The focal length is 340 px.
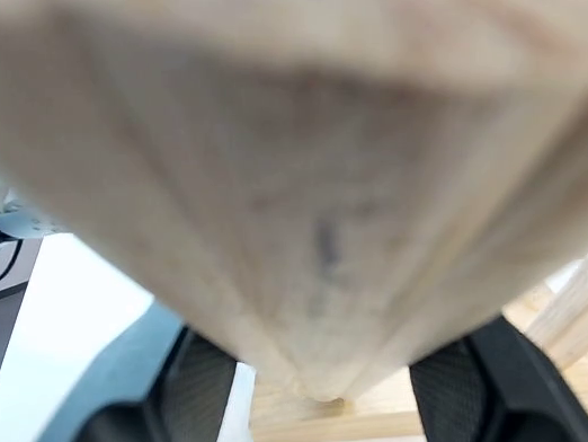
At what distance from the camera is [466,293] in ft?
0.18

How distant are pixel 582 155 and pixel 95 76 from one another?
58 millimetres

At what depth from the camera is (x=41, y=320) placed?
378mm

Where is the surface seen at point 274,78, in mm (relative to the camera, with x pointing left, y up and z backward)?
(2, 16, -39)

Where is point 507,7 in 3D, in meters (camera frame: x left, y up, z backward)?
(-0.026, 0.026, -0.042)

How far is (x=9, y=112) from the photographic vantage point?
43mm

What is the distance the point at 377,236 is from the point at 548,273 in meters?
0.03

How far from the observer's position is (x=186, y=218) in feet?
0.16

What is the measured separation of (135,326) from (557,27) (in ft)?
0.27

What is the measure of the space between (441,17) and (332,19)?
13mm

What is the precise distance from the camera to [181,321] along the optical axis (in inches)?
2.56

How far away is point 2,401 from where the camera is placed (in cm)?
29.7

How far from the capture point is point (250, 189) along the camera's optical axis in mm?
46

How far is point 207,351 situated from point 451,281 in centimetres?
4.9

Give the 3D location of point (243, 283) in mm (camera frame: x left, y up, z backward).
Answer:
(8, -11, -58)

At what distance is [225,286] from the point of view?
0.06m

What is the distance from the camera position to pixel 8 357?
34.0 centimetres
